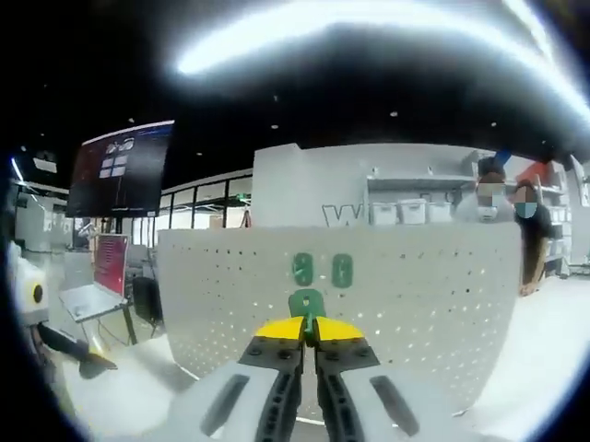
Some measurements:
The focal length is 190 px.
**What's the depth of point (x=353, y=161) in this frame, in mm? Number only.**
2721

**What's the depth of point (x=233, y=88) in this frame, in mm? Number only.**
1713

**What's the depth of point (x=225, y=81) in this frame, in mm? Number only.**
1576

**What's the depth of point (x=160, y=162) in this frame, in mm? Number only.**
488

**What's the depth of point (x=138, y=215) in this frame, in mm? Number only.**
461

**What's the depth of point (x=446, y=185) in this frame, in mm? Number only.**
2040

